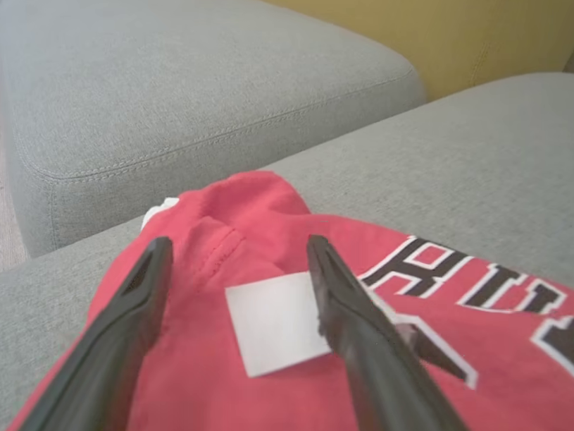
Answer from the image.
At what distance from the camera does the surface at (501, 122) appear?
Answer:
approx. 30.5 cm
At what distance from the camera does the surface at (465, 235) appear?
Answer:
approx. 18.7 cm
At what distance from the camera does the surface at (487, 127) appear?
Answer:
approx. 29.8 cm
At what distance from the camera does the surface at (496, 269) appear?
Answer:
approx. 15.3 cm
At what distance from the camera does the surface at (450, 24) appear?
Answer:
approx. 52.0 cm
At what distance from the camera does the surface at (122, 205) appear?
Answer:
approx. 30.6 cm
